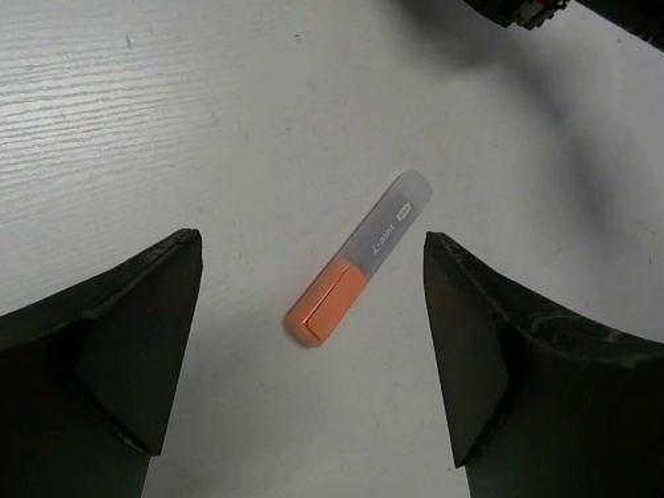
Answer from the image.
will need to grip the orange-grey marker located at (319, 311), how wide is it
No need to be exact. Don't use digits. Answer: two centimetres
